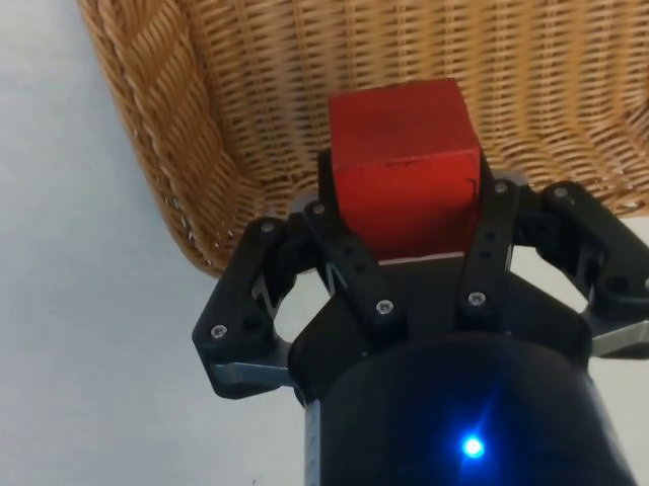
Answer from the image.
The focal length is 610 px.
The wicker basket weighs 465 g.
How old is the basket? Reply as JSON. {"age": null, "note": "can't tell from the photo"}
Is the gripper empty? No, it is holding a block.
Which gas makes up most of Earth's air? Nitrogen
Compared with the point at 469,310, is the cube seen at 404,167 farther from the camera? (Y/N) Y
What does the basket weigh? 465 g
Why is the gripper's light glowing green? It's glowing blue, not green.
